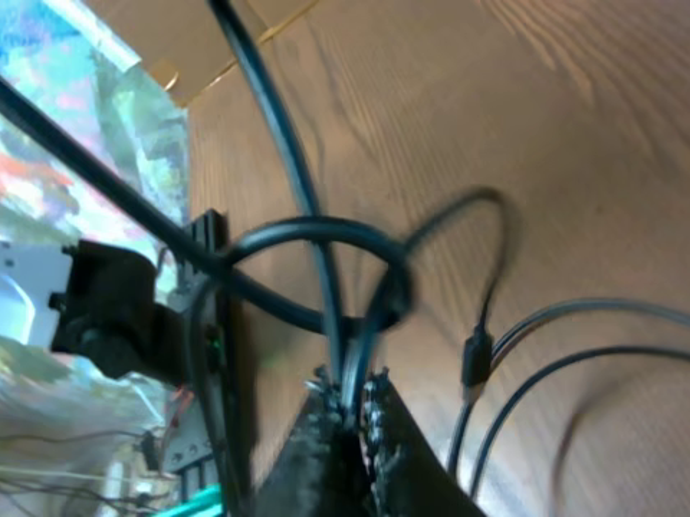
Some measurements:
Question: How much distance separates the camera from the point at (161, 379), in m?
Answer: The point at (161, 379) sits about 0.402m away.

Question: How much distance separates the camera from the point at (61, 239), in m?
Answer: The point at (61, 239) sits about 0.975m away.

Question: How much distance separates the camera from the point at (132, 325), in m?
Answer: The point at (132, 325) sits about 0.350m away.

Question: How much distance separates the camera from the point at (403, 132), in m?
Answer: The point at (403, 132) sits about 0.482m away.

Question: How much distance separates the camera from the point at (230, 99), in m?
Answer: The point at (230, 99) sits about 0.743m away.

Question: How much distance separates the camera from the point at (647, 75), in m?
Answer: The point at (647, 75) sits about 0.363m away.

